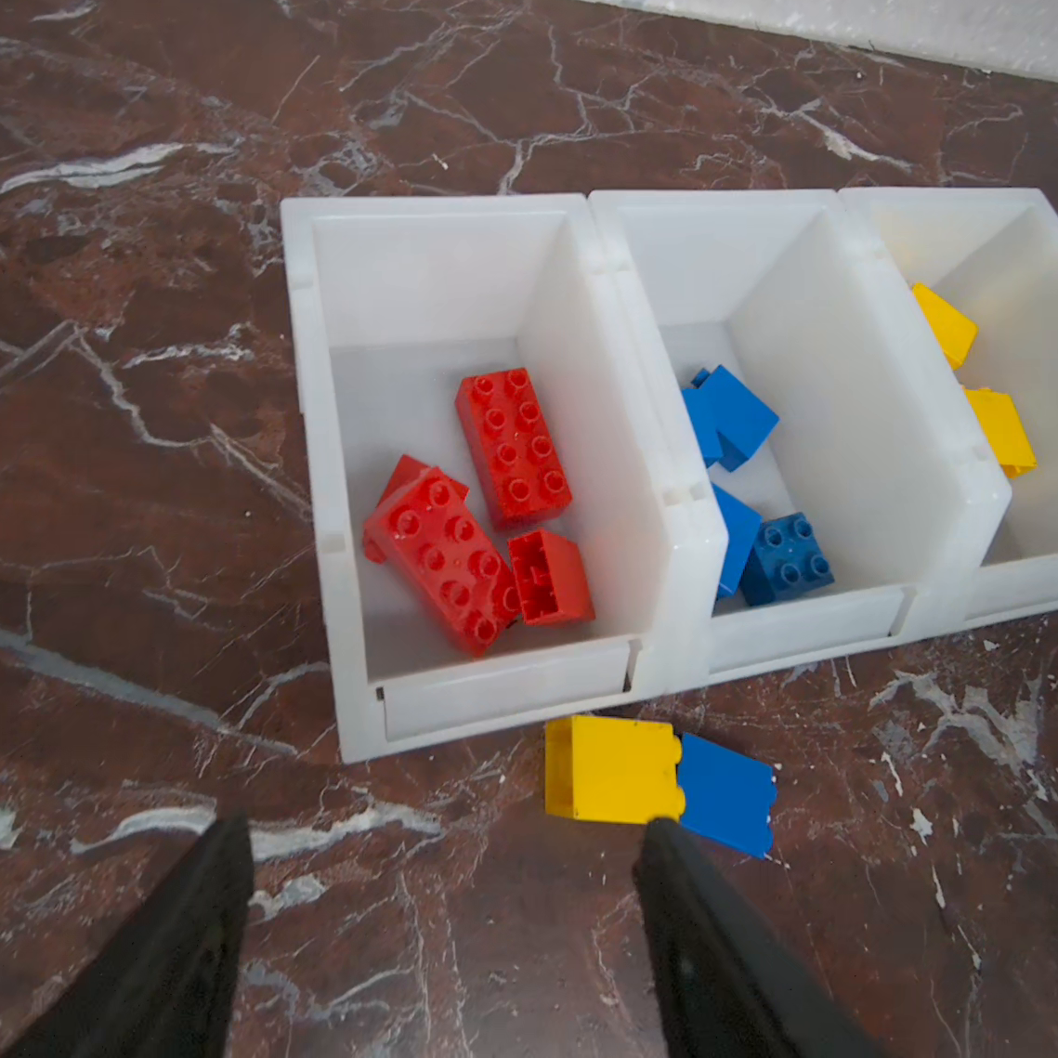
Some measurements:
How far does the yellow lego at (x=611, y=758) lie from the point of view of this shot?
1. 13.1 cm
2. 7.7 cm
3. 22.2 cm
3
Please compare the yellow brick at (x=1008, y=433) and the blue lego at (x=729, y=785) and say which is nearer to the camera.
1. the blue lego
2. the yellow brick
1
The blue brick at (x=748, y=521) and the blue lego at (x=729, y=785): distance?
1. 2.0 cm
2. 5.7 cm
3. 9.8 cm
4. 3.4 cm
3
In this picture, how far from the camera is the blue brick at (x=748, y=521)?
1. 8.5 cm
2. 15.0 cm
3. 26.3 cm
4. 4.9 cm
3
